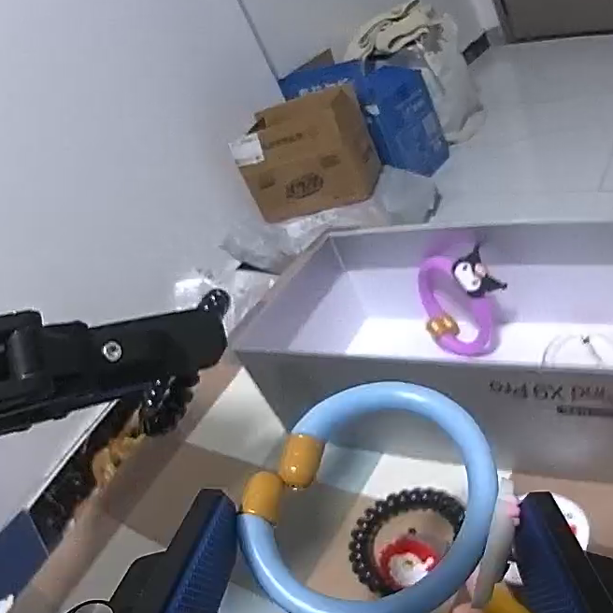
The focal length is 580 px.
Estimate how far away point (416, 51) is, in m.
1.339
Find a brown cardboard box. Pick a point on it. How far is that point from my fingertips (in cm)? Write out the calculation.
Where the fingertips would meet: pixel (384, 512), depth ~ 12.9 cm
Brown cardboard box: pixel (307, 157), depth ~ 113.3 cm
Ahead = object depth - fingertip depth = 113.3 - 12.9 = 100.4 cm
Right of the fingertips ~ -14.8 cm
Down from the fingertips ~ -43.9 cm
Distance = sqrt(ahead**2 + right**2 + down**2) = sqrt(100.4**2 + (-14.8)**2 + (-43.9)**2) = 110.6 cm
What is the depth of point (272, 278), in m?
1.168
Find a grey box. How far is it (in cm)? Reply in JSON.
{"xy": [344, 317], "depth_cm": 32.9}
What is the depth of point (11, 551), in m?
0.758
